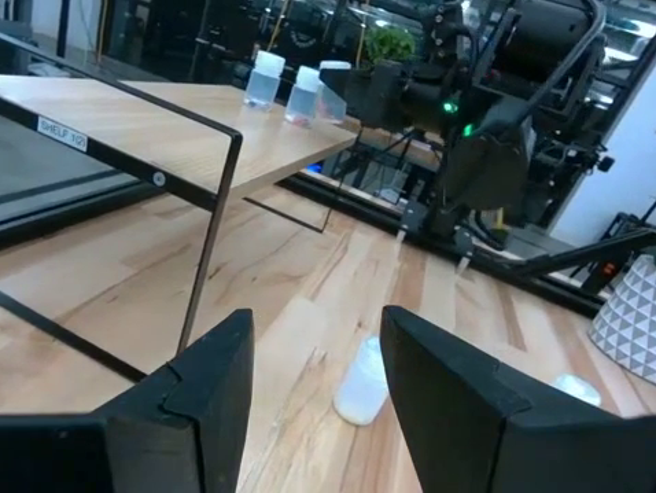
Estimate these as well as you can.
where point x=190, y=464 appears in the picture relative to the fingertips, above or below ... below
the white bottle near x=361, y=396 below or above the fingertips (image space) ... below
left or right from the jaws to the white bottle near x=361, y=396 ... right
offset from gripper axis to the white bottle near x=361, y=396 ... 5.0 centimetres right, then 15.2 centimetres down
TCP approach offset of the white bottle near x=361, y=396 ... 16.8 centimetres
